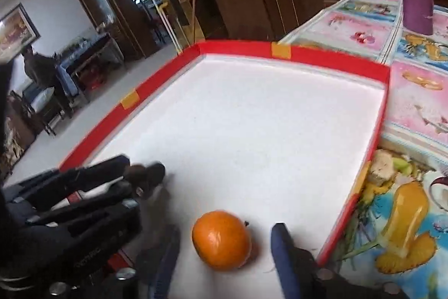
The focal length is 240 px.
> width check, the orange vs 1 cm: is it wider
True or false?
True
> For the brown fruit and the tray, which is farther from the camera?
tray
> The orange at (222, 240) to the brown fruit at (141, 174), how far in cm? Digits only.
8.2
